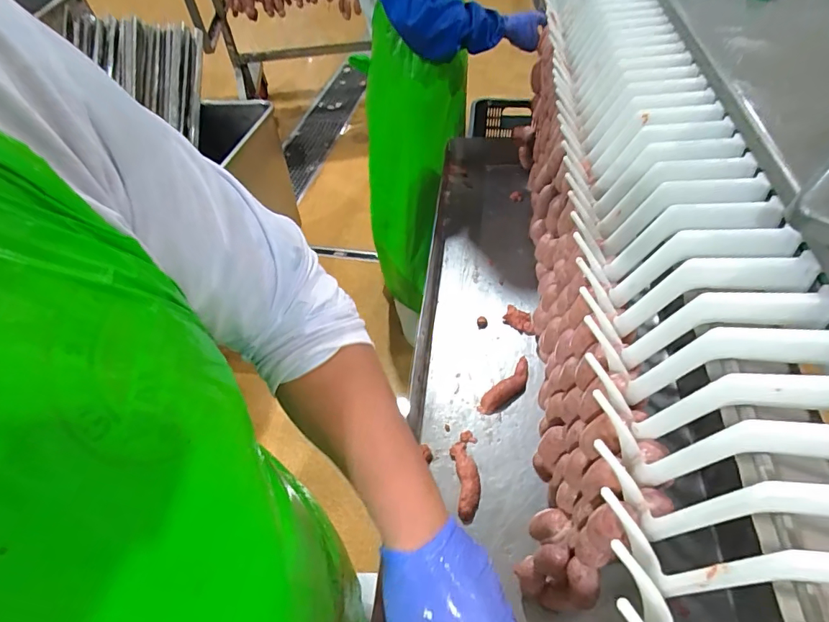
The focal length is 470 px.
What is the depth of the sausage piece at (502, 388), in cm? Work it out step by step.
Endpoints: (478, 411), (528, 362)
Actual span ~ 11.2 cm
Apparent span = sqrt((528 - 478)**2 + (411 - 362)**2) = 70 px
Distance = focal length * actual span / apparent span = 470 * 11.2 / 70 = 75.2 cm
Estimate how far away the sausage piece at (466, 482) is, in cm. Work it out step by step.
Endpoints: (460, 433), (472, 522)
Actual span ~ 12.9 cm
Apparent span = sqrt((472 - 460)**2 + (522 - 433)**2) = 90 px
Distance = focal length * actual span / apparent span = 470 * 12.9 / 90 = 67.4 cm
